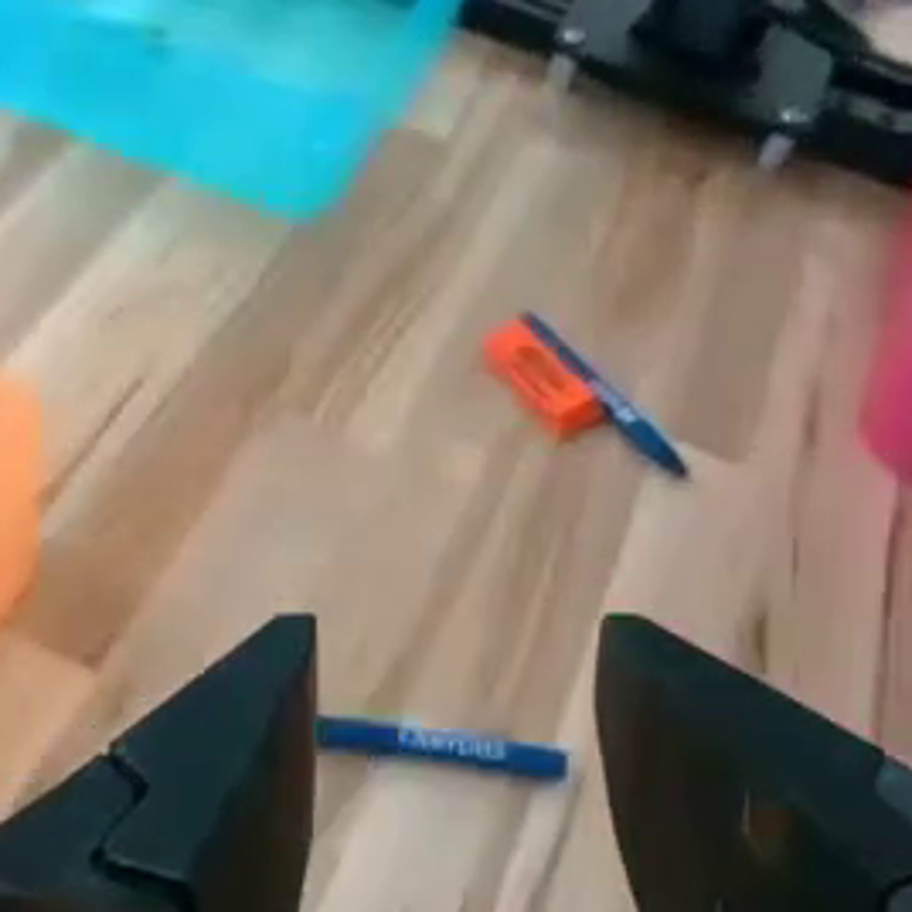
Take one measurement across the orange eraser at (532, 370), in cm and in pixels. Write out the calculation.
Real size ≈ 5.2 cm
Edges: (494, 332), (588, 426)
Apparent size = sqrt((588 - 494)^2 + (426 - 332)^2) = 133 px
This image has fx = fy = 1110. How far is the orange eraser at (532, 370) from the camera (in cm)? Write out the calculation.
Distance = focal length * real size / apparent size = 1110 * 5.2 / 133 = 43.4 cm
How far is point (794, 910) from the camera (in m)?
0.068
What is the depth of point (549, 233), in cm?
47.6
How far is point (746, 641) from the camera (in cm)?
36.9
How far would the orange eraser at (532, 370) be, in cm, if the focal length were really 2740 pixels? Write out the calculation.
Distance = focal length * real size / apparent size = 2740 * 5.2 / 133 = 107.1 cm
